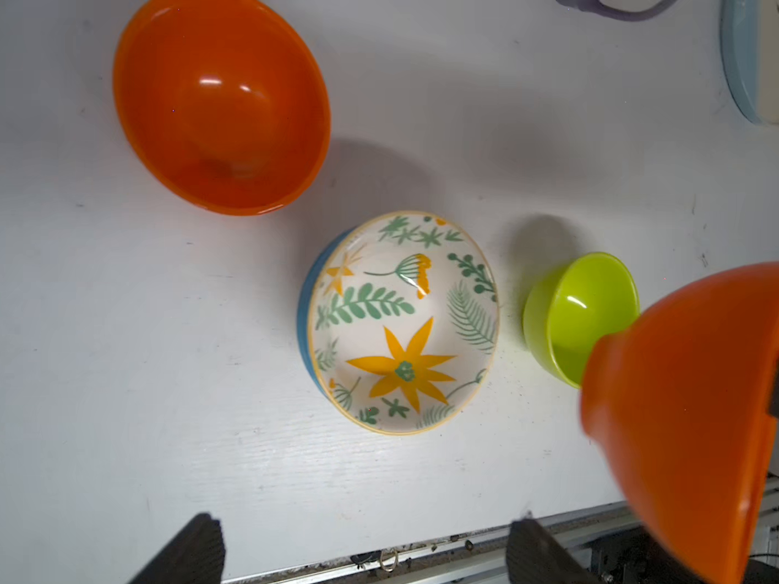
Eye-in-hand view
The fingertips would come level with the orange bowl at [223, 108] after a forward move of 8.3 in.
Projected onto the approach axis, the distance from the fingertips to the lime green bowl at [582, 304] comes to 10.1 in.
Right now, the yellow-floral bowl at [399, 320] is 6.8 in from the gripper tips.
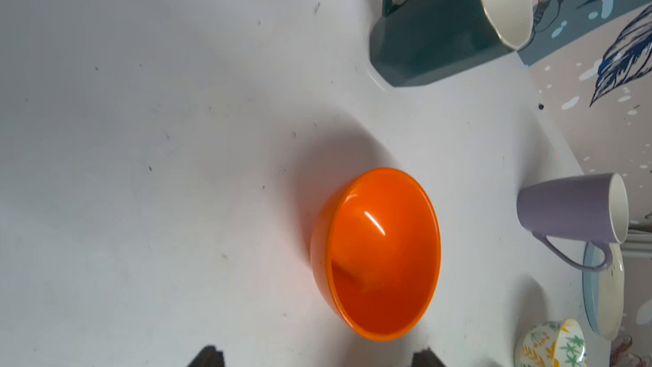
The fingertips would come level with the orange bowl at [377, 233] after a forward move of 5.9 in.
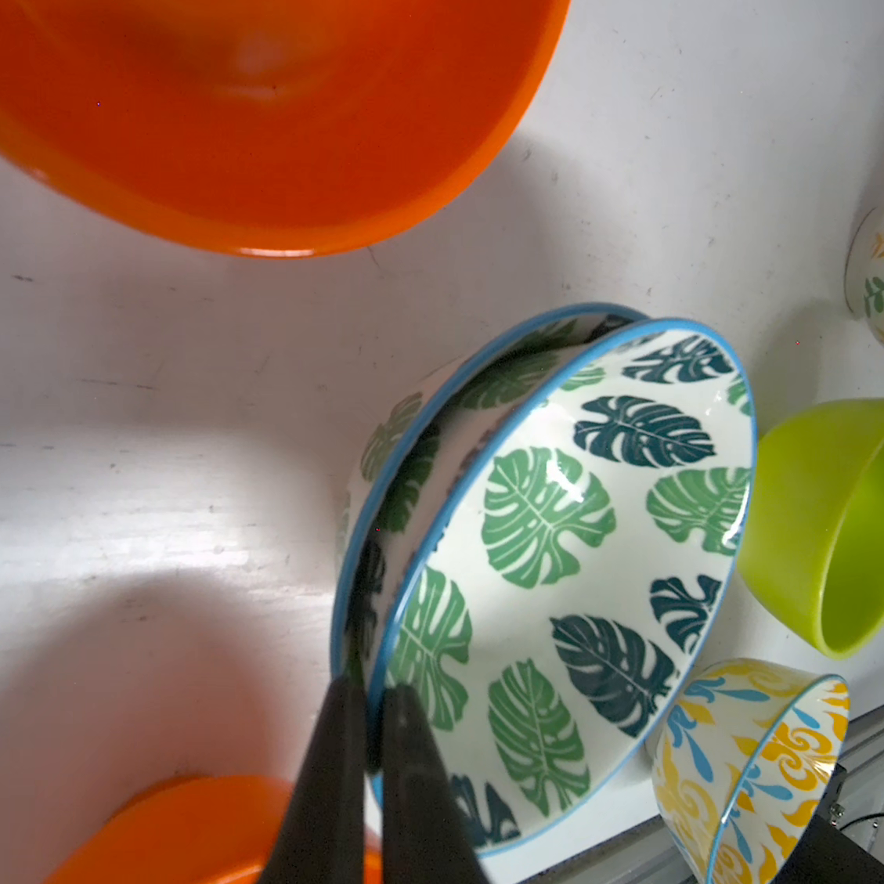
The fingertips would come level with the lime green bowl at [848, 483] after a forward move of 4.1 in.
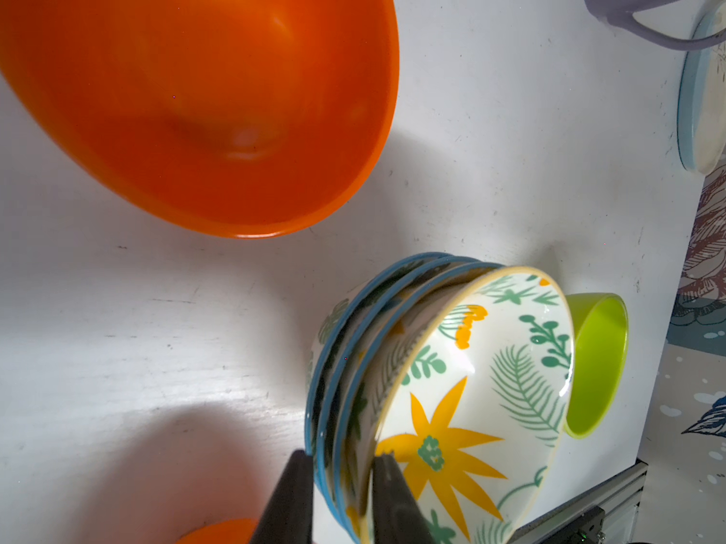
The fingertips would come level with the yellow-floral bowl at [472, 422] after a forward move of 2.4 in.
